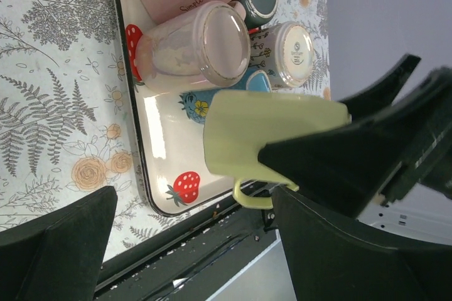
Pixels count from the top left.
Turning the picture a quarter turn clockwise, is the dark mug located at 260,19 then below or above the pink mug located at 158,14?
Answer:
Below
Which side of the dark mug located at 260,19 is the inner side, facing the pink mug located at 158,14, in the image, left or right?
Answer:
Left
